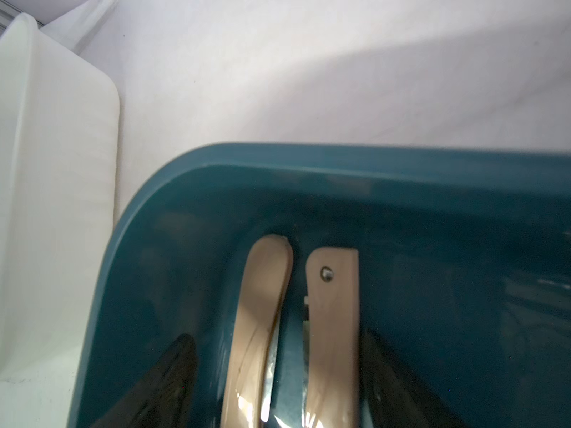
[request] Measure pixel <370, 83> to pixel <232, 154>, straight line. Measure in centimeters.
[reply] about 8 cm
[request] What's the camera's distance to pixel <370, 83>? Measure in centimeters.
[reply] about 11 cm
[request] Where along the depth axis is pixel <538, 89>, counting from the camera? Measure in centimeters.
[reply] about 9 cm
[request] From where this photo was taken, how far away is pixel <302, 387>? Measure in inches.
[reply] about 4 in
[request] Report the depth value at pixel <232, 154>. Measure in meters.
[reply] about 0.07 m
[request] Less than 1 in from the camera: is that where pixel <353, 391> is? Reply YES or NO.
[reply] NO
